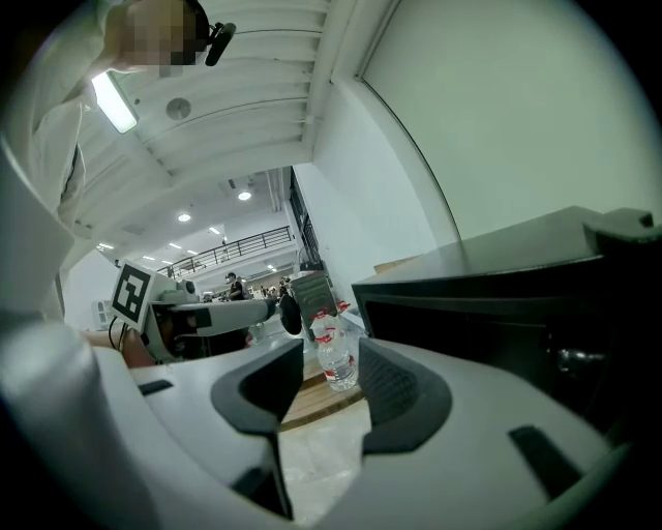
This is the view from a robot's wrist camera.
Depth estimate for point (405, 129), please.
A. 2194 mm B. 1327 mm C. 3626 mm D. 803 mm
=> D
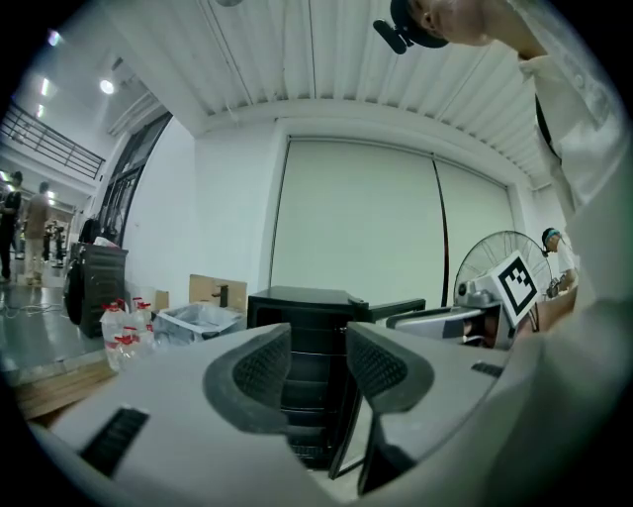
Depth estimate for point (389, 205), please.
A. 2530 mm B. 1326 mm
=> B
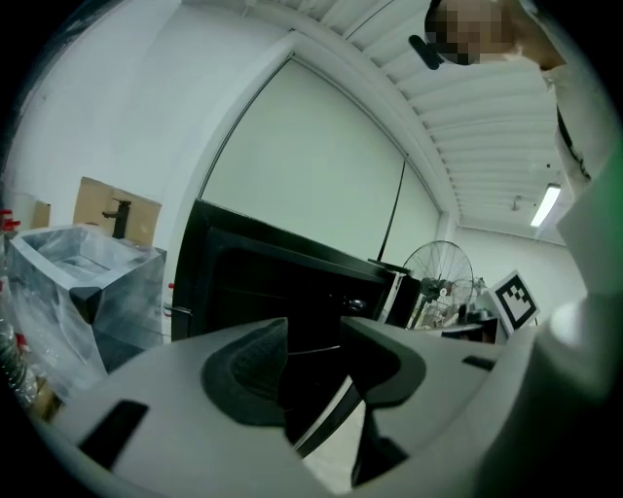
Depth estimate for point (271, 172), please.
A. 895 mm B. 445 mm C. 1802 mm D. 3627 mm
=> A
